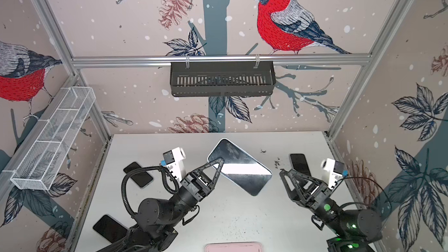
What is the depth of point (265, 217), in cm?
94.3
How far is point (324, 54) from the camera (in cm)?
95.9
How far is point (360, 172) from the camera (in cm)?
104.8
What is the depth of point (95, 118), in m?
1.175
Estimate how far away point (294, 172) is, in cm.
57.2
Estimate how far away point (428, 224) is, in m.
0.715
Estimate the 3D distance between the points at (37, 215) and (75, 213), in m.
0.225
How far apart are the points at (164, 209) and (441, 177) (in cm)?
77.6
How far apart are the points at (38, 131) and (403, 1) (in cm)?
128.2
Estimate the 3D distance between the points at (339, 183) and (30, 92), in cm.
98.7
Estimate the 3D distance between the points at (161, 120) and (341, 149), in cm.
95.5
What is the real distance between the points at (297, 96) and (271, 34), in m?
0.341
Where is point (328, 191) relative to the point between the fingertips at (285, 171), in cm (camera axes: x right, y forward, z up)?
8.3, -5.7, -4.2
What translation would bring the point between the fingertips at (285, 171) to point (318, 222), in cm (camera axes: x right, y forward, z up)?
8.0, -1.5, -12.8
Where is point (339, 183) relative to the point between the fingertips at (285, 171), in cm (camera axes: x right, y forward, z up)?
14.8, 1.1, -3.1
